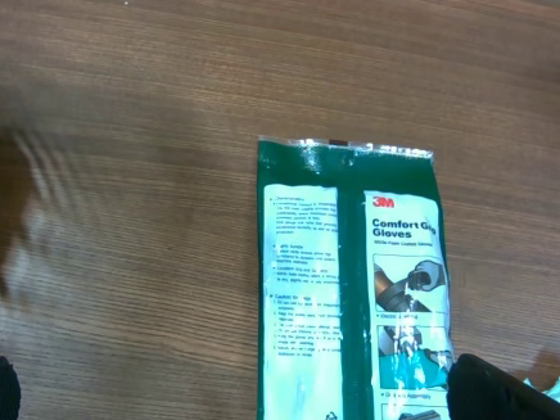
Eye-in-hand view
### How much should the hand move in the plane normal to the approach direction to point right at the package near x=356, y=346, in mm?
Right 75 millimeters / down 106 millimeters.

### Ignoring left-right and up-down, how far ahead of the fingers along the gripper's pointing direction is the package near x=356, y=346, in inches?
5.2 inches.

